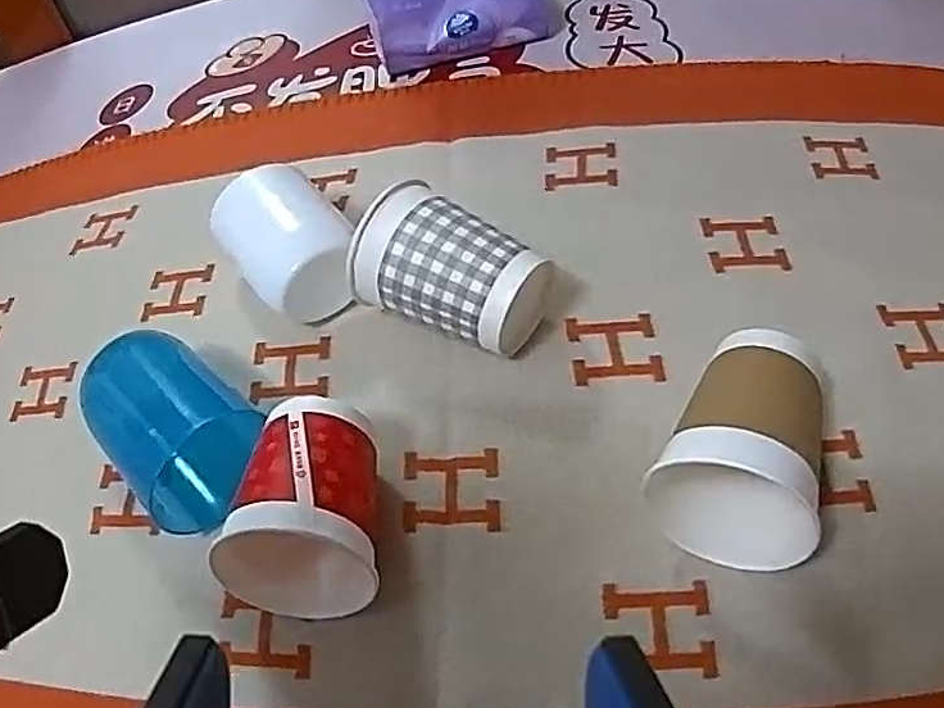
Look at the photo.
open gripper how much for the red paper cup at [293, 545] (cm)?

~5.7 centimetres

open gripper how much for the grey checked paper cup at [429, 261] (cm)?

~5.8 centimetres

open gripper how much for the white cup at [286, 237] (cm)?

~6.2 centimetres

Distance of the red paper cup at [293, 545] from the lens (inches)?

~11.8 inches

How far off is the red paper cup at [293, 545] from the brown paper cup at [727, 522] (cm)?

~17.4 centimetres

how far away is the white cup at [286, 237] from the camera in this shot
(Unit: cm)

~39.8 centimetres

